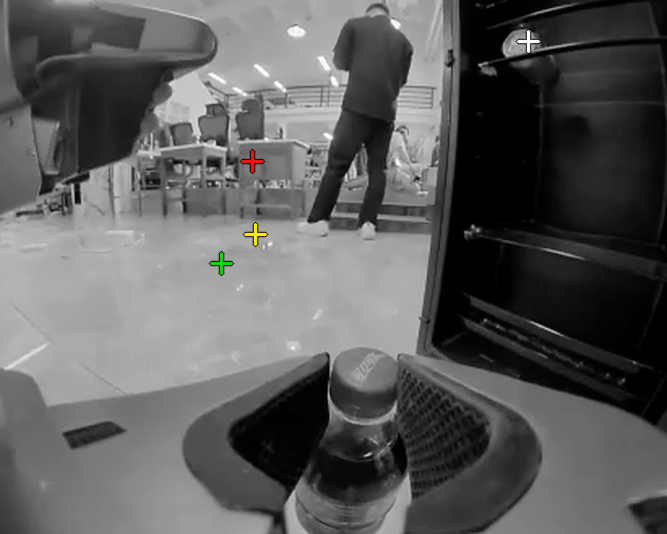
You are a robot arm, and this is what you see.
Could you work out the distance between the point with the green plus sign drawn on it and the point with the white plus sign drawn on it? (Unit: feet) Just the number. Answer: 3.8
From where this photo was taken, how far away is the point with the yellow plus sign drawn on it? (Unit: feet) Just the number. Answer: 5.4
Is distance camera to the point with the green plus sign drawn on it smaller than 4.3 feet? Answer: yes
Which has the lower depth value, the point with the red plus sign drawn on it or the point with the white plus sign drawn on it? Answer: point with the white plus sign drawn on it
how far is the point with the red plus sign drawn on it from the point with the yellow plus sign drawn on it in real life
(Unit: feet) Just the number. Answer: 3.3
